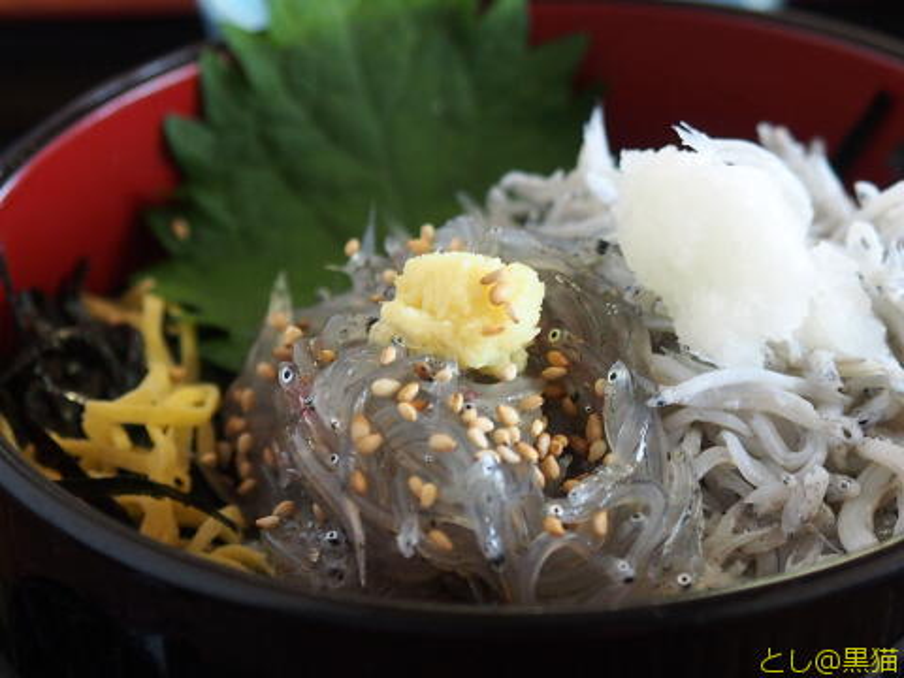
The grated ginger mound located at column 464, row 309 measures 1.8 cm across.
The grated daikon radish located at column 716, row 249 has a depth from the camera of 23.1 cm.
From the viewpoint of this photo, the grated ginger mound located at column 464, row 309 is 22.4 cm away.
